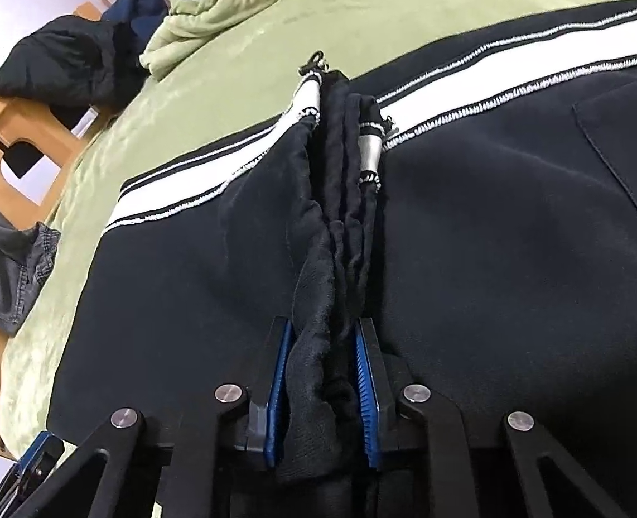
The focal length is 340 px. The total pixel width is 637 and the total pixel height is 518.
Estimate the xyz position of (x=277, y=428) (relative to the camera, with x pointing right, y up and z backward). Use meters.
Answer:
(-0.010, -0.040, -0.074)

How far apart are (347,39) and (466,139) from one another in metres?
0.22

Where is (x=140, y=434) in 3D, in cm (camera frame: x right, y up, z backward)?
(-4.1, -4.1, -6.4)

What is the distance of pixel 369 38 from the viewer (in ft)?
0.89

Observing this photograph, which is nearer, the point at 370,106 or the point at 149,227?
the point at 370,106

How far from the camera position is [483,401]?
3.84 inches

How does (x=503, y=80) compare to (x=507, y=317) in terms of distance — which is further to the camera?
(x=503, y=80)

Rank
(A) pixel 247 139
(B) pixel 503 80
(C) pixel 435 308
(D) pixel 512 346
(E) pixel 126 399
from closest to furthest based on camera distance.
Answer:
(D) pixel 512 346 < (C) pixel 435 308 < (B) pixel 503 80 < (E) pixel 126 399 < (A) pixel 247 139

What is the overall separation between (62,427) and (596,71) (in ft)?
1.35

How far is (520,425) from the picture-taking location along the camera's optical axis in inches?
2.53

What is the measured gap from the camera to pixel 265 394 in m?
0.08

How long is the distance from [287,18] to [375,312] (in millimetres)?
492

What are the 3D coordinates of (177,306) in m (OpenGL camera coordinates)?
(-0.080, -0.028, -0.184)

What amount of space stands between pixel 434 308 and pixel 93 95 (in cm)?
98.7

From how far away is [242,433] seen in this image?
0.07 meters

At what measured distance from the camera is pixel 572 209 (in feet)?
0.35

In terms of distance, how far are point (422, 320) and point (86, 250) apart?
0.45 meters

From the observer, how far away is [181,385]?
0.515ft

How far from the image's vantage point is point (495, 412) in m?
0.09

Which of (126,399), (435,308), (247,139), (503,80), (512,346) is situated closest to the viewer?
(512,346)

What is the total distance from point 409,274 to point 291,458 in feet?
0.27

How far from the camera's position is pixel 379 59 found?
0.24 metres
